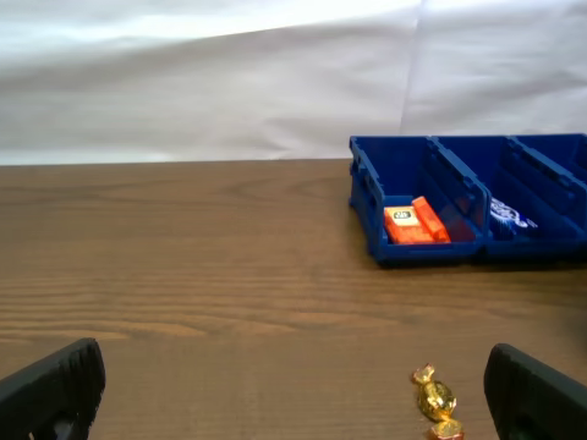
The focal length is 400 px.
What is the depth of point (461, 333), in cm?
32.1
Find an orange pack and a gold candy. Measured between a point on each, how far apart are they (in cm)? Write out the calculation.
Orange pack: at (426, 214), depth ≈ 40.2 cm
Gold candy: at (437, 401), depth ≈ 25.8 cm
Gap in the image plane ≈ 13.2 cm
Depth gap = 40.2 - 25.8 = 14.4 cm
Total distance = √(gap in the image plane² + depth gap²) = √(13.2² + 14.4²) = 19.5 cm
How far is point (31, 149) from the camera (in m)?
0.610
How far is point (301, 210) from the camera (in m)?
0.492
